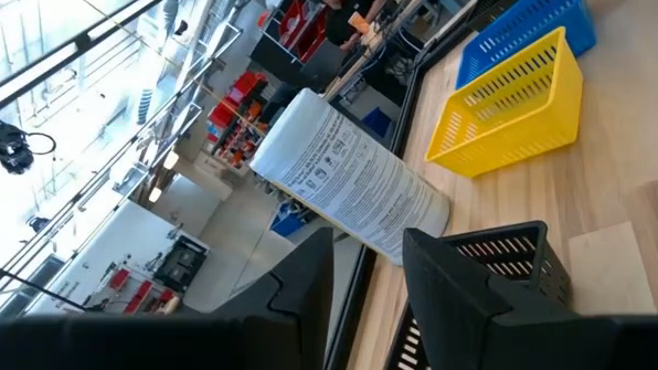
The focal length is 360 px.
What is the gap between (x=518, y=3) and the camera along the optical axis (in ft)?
1.466

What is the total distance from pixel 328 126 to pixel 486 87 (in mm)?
199

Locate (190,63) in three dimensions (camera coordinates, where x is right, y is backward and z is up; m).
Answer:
(-1.729, -4.480, 1.517)

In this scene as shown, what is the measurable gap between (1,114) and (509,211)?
4.243m

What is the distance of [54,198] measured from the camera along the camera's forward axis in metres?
4.091

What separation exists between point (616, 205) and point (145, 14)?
4.654 meters

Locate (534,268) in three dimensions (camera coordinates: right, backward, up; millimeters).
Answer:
(128, -218, -52)

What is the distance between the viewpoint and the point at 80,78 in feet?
12.244

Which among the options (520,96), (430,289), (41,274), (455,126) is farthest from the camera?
(41,274)

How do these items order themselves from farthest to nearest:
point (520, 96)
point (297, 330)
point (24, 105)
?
point (24, 105)
point (520, 96)
point (297, 330)

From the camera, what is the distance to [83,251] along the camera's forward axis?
13.781ft

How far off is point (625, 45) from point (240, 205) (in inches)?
186.19

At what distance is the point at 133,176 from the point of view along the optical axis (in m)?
4.554

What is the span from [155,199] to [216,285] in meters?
1.400

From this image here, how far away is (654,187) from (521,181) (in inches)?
4.44

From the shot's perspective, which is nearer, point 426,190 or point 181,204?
point 426,190

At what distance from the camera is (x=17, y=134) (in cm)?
324.1

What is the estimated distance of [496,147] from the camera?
1.128 feet

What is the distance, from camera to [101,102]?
13.571 feet

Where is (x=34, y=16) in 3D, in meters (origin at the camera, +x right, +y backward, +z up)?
(-2.427, -2.977, 1.394)

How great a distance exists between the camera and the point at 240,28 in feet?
14.488

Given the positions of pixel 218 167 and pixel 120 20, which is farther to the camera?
pixel 218 167

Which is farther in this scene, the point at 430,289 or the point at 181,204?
the point at 181,204
